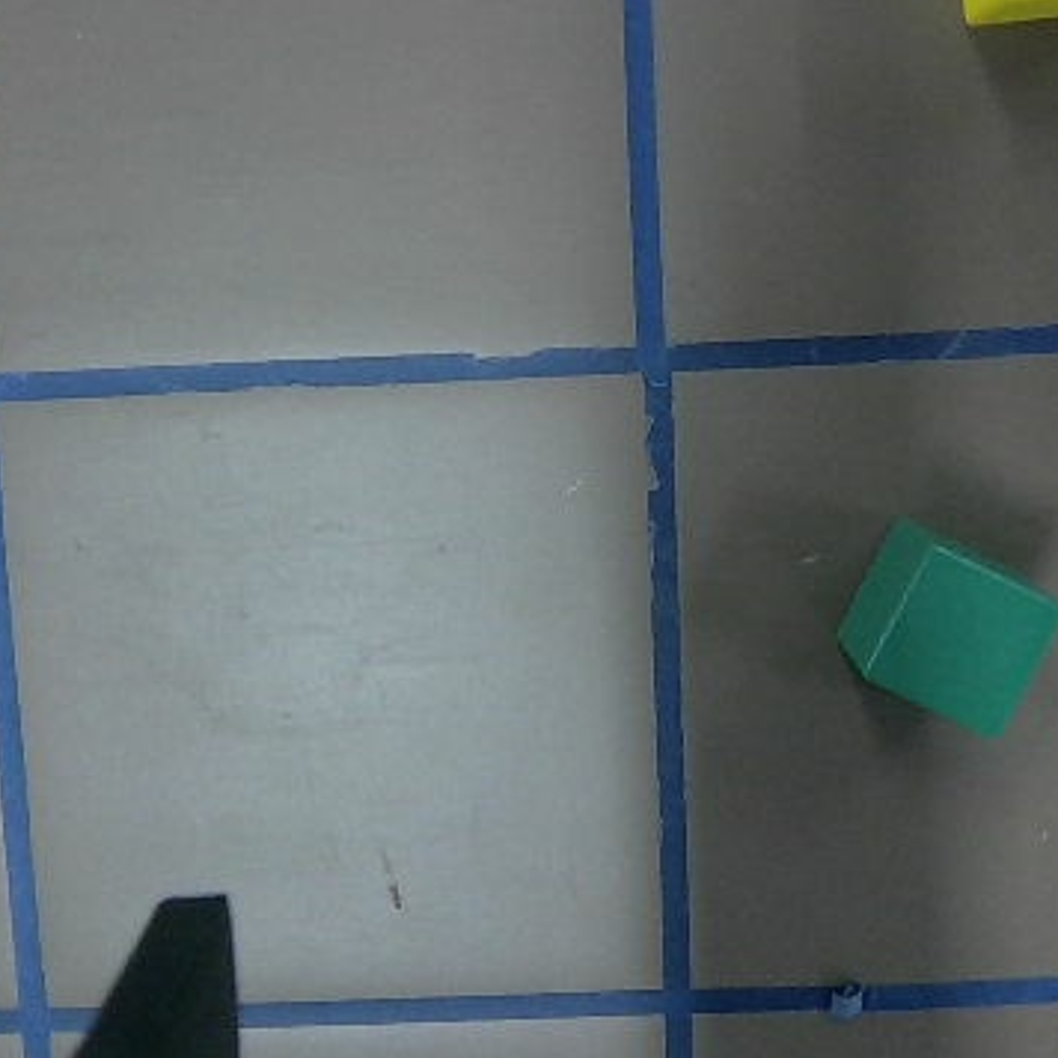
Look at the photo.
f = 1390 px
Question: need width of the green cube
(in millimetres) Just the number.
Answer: 65

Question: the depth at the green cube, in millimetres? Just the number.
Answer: 443

